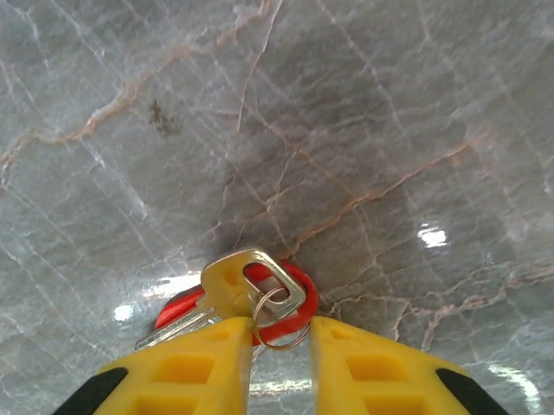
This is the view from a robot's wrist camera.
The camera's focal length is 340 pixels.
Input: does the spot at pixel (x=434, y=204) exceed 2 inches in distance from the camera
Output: Yes
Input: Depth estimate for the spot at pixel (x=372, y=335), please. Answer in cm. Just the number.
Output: 7.8
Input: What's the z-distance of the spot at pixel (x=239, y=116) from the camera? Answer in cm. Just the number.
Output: 7.7
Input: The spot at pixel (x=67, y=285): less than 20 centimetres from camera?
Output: Yes
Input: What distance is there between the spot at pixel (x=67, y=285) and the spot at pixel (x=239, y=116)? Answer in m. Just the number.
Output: 0.072
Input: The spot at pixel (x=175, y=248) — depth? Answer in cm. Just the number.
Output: 9.0
